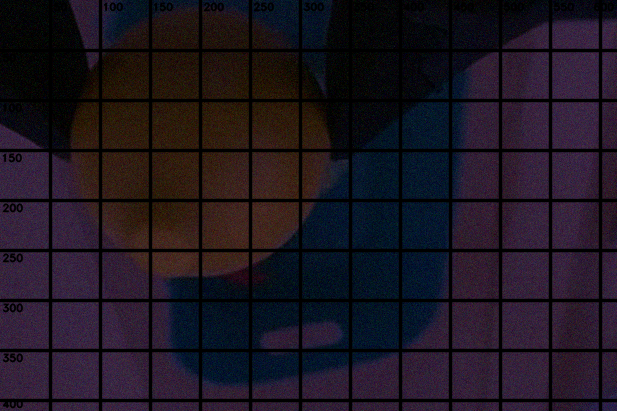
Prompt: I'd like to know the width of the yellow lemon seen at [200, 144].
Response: 4.1 centimeters.

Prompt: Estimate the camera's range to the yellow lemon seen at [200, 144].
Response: 8.1 centimeters.

